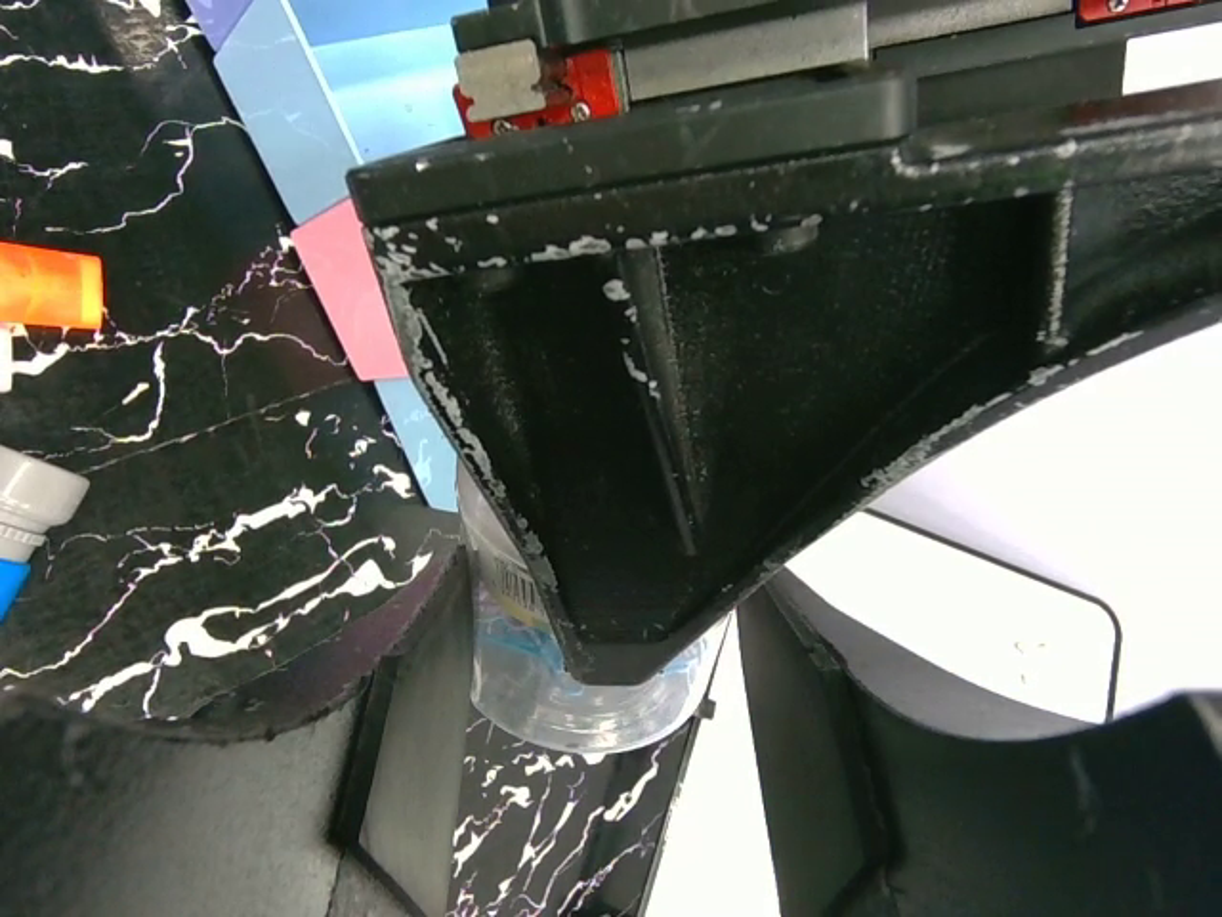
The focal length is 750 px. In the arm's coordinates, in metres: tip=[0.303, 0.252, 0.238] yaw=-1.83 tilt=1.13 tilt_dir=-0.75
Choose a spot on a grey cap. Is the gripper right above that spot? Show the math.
Grey cap: pixel (41, 495)
Where the gripper would land: (609, 563)
Gap right in the picture ≈ -0.065 m
Gap up in the picture ≈ 0.016 m
Picture right, in the arm's axes = (cos(yaw), sin(yaw)) = (cos(-1.83), sin(-1.83)) = (-0.256, -0.967)
Picture up, in the arm's axes = (-sin(yaw), cos(yaw)) = (0.967, -0.256)
Move = gap right × picture right + gap up × picture up = -0.065 × (-0.256, -0.967) + 0.016 × (0.967, -0.256) = (0.032, 0.059) m
Goal = tip + move = (0.303, 0.252) + (0.032, 0.059) = (0.335, 0.311) m
Length of the move = √(0.032² + 0.059²) = 0.067 m
Lined up (within 0.02 m)? 0.067 ≥ 0.02, so no
